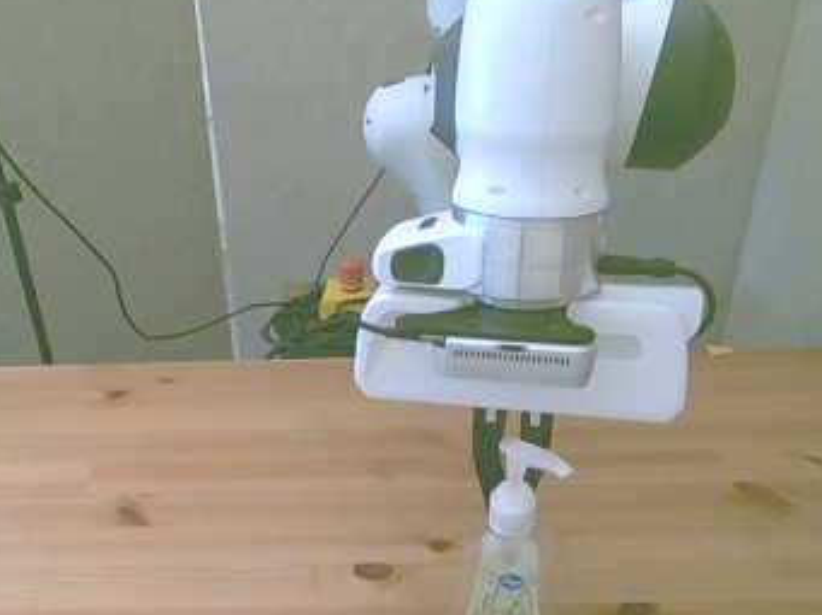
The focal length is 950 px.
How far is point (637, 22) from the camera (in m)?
0.551
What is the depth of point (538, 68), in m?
0.470
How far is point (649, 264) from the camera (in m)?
0.536
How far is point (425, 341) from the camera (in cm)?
57.4
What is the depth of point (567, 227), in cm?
50.5
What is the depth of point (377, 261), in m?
0.544
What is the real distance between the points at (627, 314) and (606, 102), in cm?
11.7
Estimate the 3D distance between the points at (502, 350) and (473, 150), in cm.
11.9
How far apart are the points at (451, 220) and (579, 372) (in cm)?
11.7
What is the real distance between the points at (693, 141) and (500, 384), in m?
0.183
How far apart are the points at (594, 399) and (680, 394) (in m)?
0.048
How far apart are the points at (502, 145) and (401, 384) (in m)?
0.159
